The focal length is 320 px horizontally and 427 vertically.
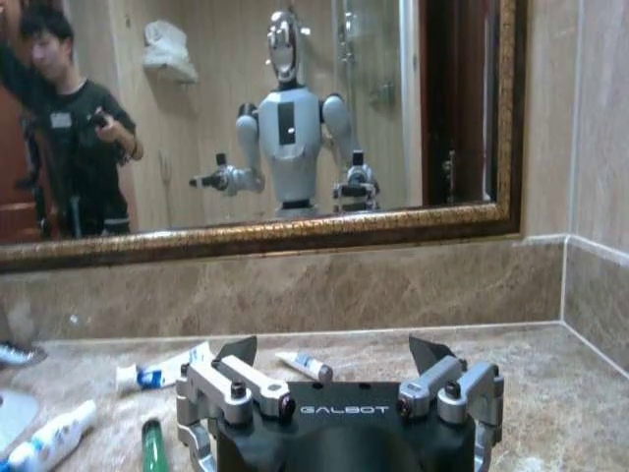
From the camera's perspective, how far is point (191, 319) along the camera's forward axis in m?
0.686

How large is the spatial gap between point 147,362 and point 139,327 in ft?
0.341

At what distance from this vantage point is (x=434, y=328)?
623 mm

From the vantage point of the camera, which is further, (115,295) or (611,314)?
(115,295)

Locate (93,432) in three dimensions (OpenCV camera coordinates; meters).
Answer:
(-0.328, 0.207, 0.464)

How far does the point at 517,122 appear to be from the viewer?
0.556 m

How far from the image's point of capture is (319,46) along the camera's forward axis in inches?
20.76

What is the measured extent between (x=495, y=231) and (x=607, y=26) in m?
0.276

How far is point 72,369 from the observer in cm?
62.7

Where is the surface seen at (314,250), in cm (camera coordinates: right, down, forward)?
(-0.4, 1.0, 63.6)

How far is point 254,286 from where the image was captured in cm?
66.0

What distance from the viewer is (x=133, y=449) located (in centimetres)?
42.6

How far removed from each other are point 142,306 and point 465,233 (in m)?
0.680

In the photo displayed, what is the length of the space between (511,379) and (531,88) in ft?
1.238

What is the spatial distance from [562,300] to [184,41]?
77.3cm

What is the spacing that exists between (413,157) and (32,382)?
773mm

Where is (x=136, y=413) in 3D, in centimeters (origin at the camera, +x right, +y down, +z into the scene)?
(-28.0, 19.7, 48.9)

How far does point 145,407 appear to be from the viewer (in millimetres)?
499

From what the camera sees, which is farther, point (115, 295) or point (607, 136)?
point (115, 295)

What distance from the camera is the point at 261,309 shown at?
0.664 metres

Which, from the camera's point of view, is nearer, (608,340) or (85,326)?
(608,340)
